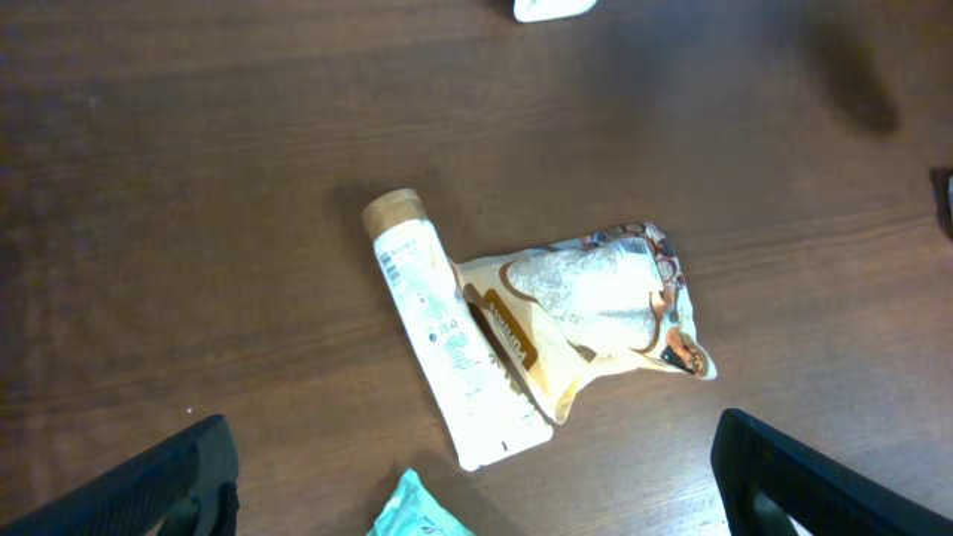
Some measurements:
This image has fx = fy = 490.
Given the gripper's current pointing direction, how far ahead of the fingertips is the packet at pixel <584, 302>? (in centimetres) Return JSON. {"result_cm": 26.4}
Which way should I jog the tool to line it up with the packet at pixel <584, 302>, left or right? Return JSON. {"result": "right"}
